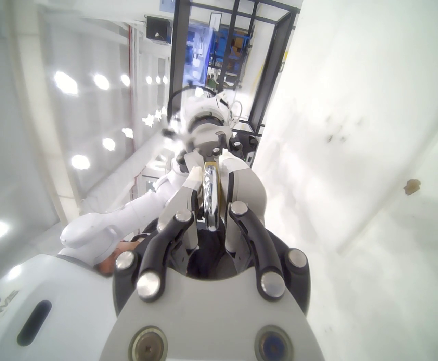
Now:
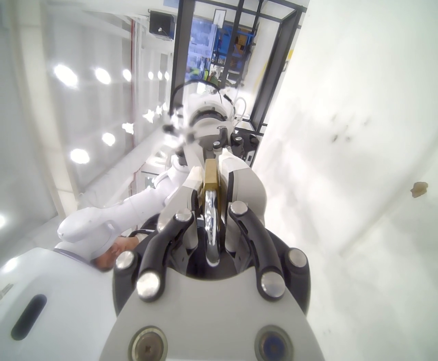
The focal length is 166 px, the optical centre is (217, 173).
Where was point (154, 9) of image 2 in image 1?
[151, 14]
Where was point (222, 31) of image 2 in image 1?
[219, 34]
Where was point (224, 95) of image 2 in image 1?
[220, 99]
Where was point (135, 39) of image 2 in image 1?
[132, 44]
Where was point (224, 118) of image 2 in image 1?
[222, 122]
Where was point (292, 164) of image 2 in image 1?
[289, 165]
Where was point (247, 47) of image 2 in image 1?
[243, 49]
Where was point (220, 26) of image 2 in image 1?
[216, 30]
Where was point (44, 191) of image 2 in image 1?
[45, 198]
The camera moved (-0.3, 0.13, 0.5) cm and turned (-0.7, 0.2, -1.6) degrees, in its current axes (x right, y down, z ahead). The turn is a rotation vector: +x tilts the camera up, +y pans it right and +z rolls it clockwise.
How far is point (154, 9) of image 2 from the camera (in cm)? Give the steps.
In image 1: (151, 14)
Lens distortion: too large to triangulate
Estimated depth ≈ 355.2 cm
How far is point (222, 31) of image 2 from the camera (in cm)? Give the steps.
In image 1: (219, 34)
Lens distortion: too large to triangulate
Estimated depth ≈ 363.3 cm
